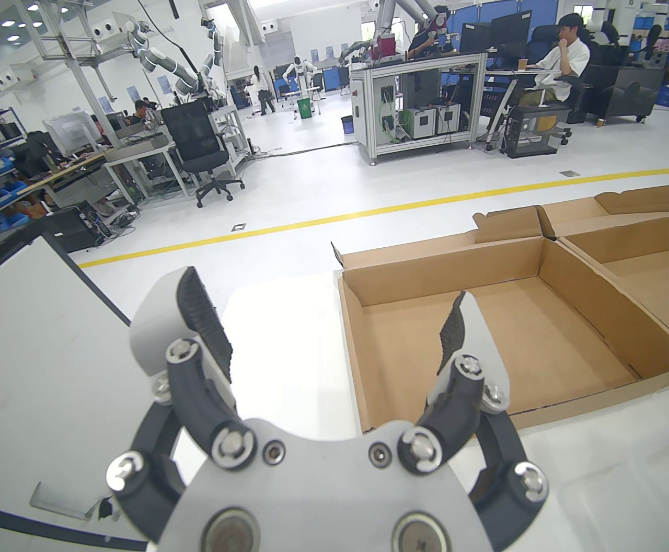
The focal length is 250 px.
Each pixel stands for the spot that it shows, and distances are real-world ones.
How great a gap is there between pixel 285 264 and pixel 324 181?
4.640 feet

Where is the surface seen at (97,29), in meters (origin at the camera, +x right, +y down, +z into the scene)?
(-2.923, -3.197, 2.742)

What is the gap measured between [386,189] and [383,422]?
235.5 centimetres

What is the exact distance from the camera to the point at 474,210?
1843 millimetres

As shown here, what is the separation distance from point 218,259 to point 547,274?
1.963 m

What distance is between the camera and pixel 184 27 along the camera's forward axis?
304.5 cm

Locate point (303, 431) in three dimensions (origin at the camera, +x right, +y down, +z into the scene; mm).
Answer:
(-26, 178, 288)

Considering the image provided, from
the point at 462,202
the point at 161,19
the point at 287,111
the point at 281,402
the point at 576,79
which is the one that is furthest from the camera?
the point at 287,111

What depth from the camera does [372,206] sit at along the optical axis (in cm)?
213.5

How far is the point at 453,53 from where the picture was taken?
2.314m

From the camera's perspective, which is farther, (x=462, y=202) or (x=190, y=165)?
(x=190, y=165)

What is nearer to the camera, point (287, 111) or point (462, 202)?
point (462, 202)

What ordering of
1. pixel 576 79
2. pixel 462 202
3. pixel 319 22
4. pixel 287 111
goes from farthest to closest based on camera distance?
pixel 287 111
pixel 319 22
pixel 576 79
pixel 462 202

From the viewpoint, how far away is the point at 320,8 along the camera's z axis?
4387 millimetres

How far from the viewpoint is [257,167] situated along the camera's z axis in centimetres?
354.5

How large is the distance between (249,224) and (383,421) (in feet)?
7.437

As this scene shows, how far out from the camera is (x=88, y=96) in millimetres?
2878

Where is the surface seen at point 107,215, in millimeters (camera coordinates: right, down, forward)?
(-2824, -822, 3081)

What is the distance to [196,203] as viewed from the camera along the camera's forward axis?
9.678 ft

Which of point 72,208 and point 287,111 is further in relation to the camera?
point 287,111

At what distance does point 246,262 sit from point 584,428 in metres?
1.844

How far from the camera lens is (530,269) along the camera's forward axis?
38.1cm

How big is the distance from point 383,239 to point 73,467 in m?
1.728
